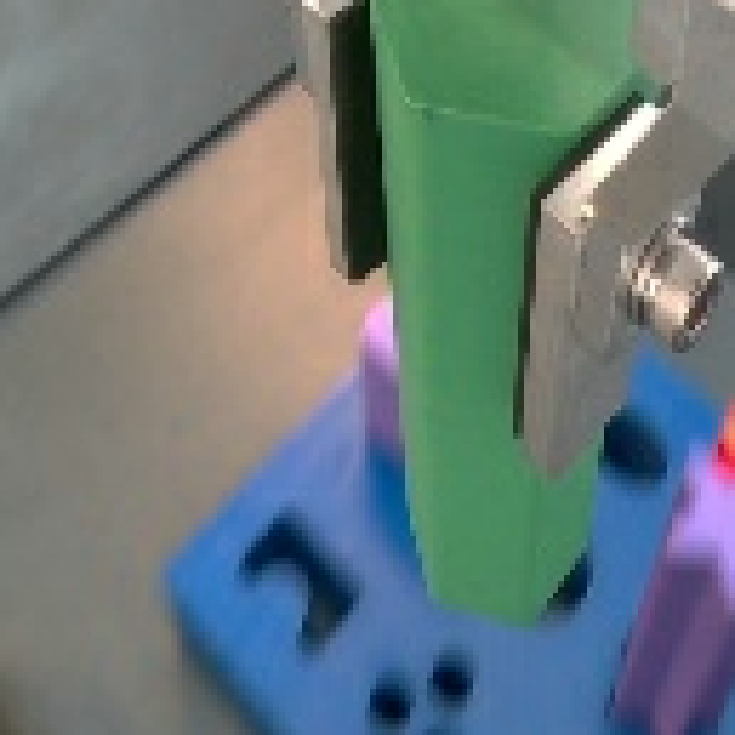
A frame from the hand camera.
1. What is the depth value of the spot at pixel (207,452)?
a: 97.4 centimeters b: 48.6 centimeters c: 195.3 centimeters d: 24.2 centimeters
b
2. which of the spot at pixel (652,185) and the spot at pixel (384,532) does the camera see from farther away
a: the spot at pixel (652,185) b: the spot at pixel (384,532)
b
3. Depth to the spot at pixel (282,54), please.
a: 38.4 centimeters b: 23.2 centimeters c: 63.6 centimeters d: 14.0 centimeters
c
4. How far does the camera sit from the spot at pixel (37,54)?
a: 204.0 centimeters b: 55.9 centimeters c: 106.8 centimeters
b
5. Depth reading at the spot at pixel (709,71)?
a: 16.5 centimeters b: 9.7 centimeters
b
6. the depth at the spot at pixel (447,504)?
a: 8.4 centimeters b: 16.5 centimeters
b
